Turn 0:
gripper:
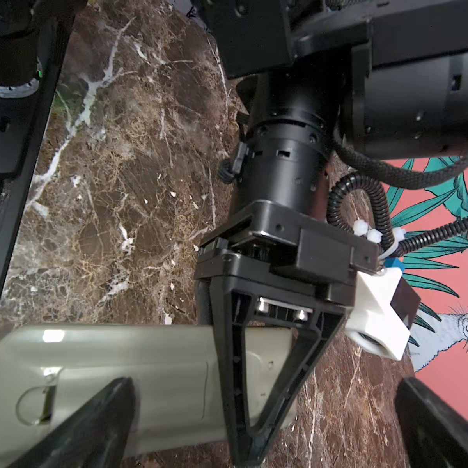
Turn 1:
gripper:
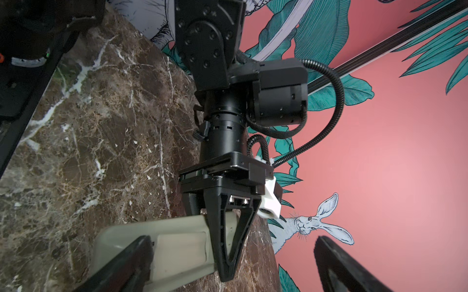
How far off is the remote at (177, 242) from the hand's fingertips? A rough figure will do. The Euclidean distance from the gripper fingertips to the remote at (177, 242) is 2 in.
